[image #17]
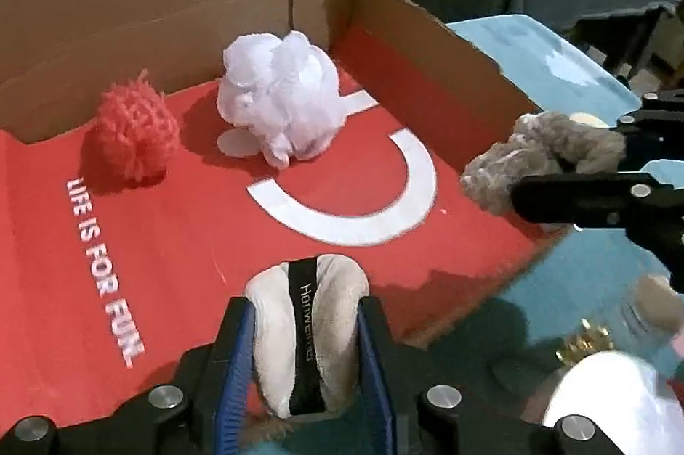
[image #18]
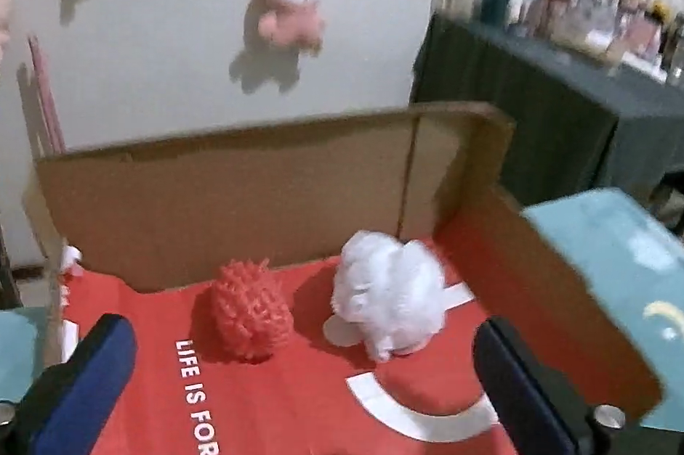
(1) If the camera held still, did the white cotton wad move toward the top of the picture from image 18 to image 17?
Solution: yes
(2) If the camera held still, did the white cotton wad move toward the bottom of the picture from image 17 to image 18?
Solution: yes
